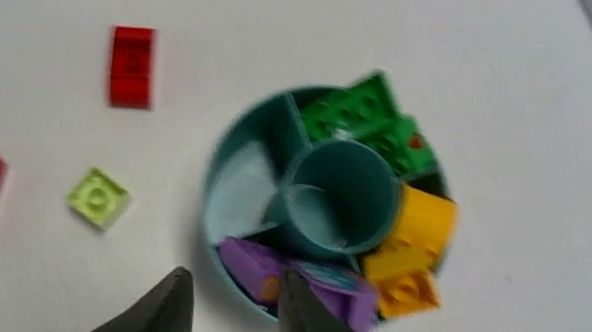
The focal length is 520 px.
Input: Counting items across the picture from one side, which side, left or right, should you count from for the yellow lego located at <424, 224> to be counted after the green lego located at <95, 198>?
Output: left
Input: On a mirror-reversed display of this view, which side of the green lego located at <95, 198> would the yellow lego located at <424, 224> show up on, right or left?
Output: left
